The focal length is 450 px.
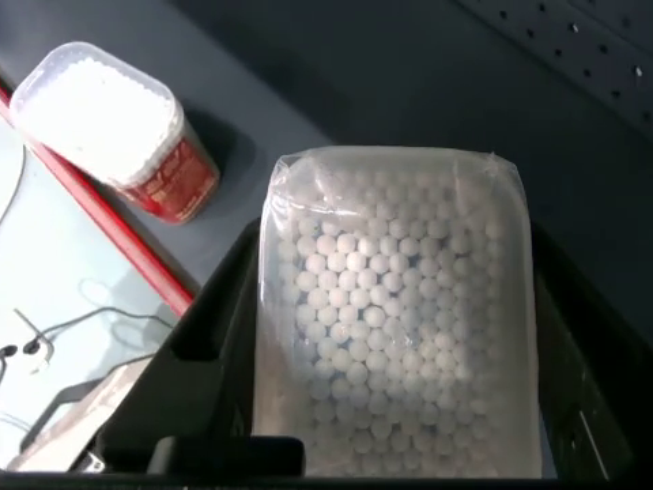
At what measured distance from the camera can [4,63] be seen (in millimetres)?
380

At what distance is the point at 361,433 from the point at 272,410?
0.74 inches

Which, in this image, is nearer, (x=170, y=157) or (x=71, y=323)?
(x=170, y=157)

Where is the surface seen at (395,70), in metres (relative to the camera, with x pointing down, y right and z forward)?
(-0.132, 0.052, 0.337)

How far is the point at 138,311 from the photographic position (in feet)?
4.155

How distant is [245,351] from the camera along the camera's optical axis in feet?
0.295

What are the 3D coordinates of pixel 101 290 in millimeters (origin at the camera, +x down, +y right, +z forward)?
(127, -614, 1255)

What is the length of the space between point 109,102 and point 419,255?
0.742 feet

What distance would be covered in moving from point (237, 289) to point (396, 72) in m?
0.286

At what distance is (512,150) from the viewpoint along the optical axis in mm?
303

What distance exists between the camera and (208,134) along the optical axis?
1.106ft

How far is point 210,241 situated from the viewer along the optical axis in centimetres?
30.8

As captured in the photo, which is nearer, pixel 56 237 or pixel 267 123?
pixel 267 123

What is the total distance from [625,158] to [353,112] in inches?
7.54

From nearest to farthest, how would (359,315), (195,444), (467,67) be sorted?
1. (195,444)
2. (359,315)
3. (467,67)

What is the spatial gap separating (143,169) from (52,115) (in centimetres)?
6.3

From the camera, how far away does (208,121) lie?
13.41 inches

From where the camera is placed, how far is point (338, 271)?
0.091 meters

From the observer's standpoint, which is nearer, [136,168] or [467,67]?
[136,168]

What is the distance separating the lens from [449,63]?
33.2cm

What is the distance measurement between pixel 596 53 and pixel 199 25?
304 mm

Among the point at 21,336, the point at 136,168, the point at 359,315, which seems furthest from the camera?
the point at 21,336

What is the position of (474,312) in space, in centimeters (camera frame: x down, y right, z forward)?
(1.4, 3.1, 9.3)
